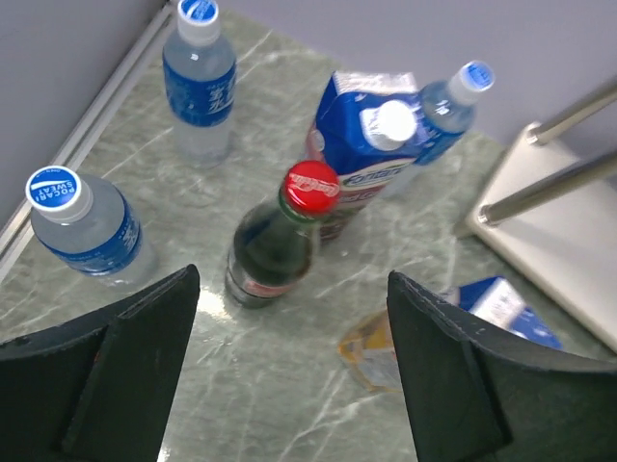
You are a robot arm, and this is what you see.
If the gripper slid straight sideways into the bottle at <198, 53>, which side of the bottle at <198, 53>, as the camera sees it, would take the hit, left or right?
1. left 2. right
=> 2. right
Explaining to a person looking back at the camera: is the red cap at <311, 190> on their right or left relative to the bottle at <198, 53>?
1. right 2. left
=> 2. left
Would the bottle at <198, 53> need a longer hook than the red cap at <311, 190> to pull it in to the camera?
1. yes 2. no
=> 1. yes
